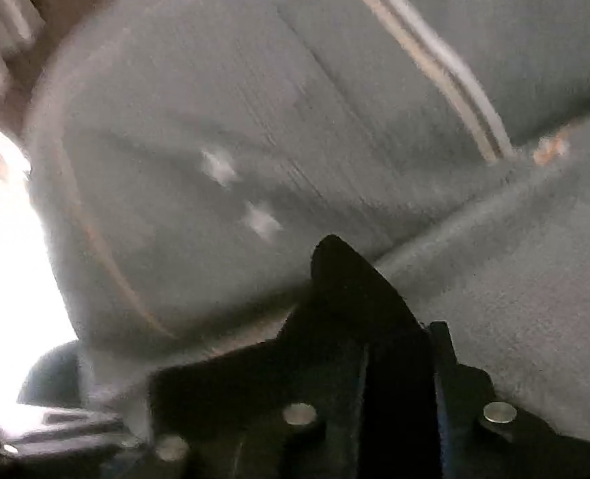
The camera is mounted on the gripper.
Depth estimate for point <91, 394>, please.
23.2 centimetres
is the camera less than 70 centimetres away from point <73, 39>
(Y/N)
Y
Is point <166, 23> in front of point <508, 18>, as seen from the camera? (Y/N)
N
